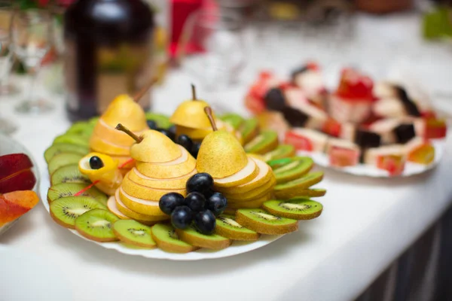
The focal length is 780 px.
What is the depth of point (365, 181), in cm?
97.7
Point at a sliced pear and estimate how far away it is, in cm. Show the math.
Position in the image: (160, 182)
Opposite edges: (129, 178), (196, 172)
Size in pixels = sqrt((196 - 129)^2 + (178 - 172)^2) = 67 px
Real size ≈ 6.8 cm
Distance from the camera = focal length * real size / size in pixels = 780 * 6.8 / 67 = 79.2 cm
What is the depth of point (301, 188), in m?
0.819
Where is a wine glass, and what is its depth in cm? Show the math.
Position in the image: (32, 52)
Opposite edges: (31, 9), (33, 112)
Size in pixels = sqrt((33 - 31)^2 + (112 - 9)^2) = 103 px
Real size ≈ 13.8 cm
Distance from the camera = focal length * real size / size in pixels = 780 * 13.8 / 103 = 104.5 cm
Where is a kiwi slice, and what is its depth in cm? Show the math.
Position in the image: (265, 222)
Opposite edges: (236, 215), (297, 228)
Size in pixels = sqrt((297 - 236)^2 + (228 - 215)^2) = 62 px
Real size ≈ 6.2 cm
Distance from the camera = focal length * real size / size in pixels = 780 * 6.2 / 62 = 78.0 cm
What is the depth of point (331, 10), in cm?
151.6
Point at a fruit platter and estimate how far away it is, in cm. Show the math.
Position in the image: (177, 183)
Opposite edges: (46, 174), (324, 192)
Size in pixels = sqrt((324 - 46)^2 + (192 - 174)^2) = 279 px
Real size ≈ 28.2 cm
Distance from the camera = focal length * real size / size in pixels = 780 * 28.2 / 279 = 78.8 cm
